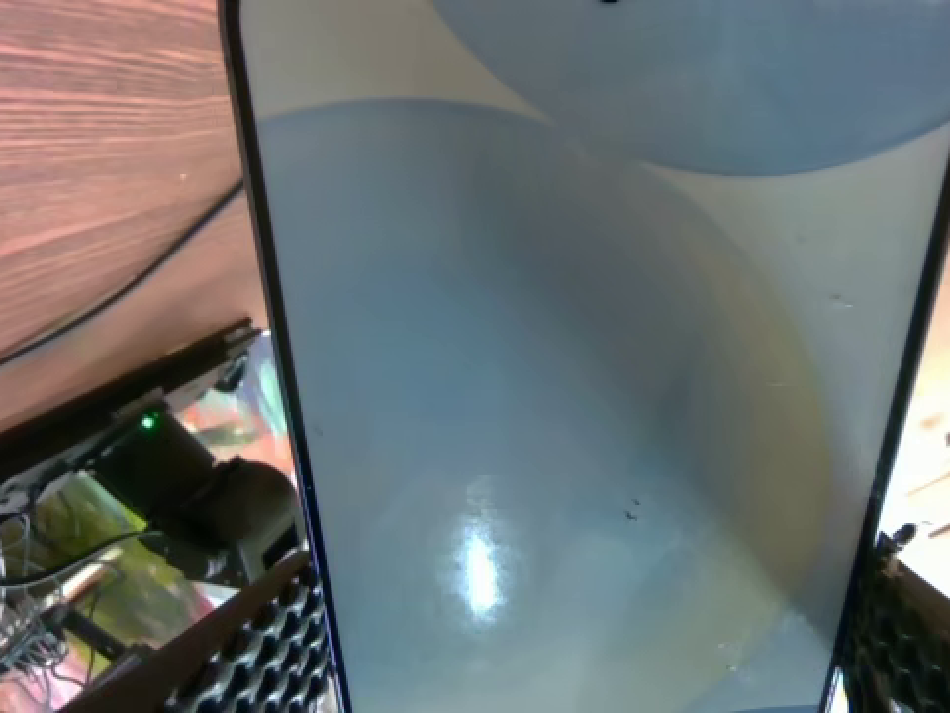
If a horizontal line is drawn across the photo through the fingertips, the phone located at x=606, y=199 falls above it.
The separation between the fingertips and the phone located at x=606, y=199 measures 6 cm.
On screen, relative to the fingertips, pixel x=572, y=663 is lower.
